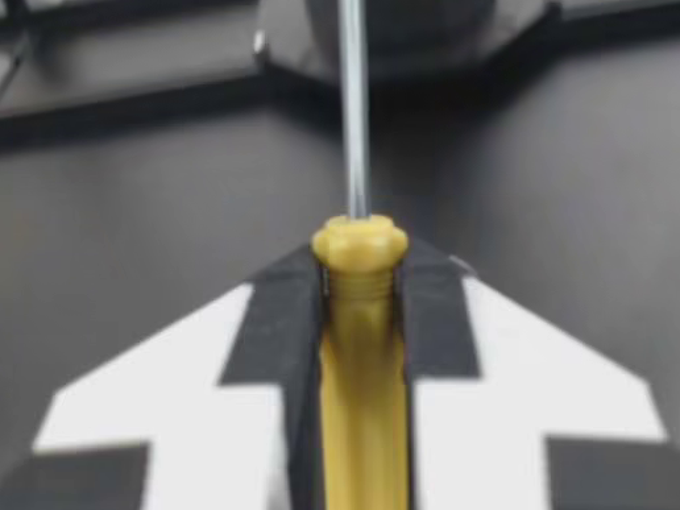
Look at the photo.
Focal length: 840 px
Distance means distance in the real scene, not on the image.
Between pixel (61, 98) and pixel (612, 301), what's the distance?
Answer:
40.6 centimeters
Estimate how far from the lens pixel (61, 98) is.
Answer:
59.1 centimeters
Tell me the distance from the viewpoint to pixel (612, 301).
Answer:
37.1 centimeters
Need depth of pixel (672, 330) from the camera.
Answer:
35.2 centimeters
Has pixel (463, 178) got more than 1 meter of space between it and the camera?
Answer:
no
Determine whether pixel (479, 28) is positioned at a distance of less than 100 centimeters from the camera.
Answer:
yes
